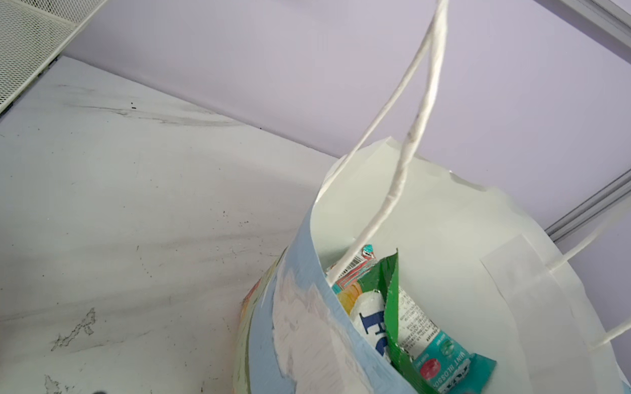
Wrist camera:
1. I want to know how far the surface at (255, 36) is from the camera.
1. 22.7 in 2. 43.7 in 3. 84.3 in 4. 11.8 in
1
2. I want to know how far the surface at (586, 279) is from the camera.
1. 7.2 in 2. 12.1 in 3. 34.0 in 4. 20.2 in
3
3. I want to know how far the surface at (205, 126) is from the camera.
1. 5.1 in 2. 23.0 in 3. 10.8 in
2
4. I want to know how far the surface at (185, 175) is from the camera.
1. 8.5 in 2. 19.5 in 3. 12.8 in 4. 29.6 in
2
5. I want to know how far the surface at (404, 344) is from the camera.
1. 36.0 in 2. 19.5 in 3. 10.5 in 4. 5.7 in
3
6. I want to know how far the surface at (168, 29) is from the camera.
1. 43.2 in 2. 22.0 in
2
